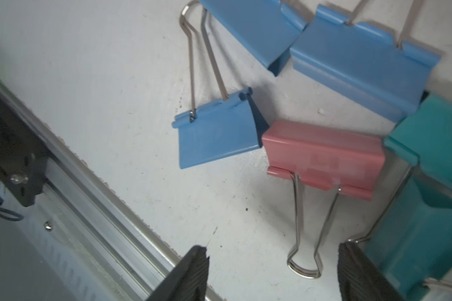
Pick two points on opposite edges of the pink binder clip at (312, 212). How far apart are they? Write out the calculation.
Actual size ≈ 7.6 cm
Edges: (301, 276), (327, 128)
Apparent size = √((327 − 301)² + (276 − 128)²) = 150 px
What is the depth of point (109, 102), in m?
0.147
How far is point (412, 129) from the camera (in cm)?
7.6
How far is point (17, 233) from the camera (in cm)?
22.5
